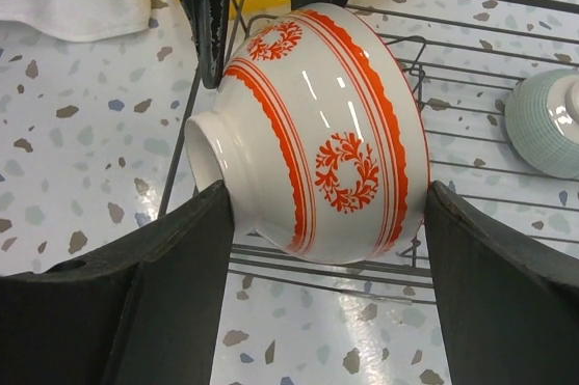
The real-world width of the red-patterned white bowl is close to 0.068 metres.
